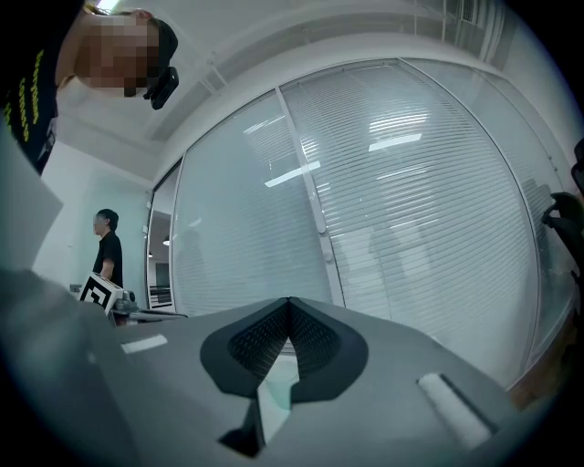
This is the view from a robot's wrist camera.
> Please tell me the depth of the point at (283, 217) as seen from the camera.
It's roughly 56.3cm from the lens.
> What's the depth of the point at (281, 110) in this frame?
71.0cm from the camera.
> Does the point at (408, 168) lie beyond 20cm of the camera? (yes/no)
Yes.
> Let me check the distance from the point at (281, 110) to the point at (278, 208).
It comes to 67.8cm.
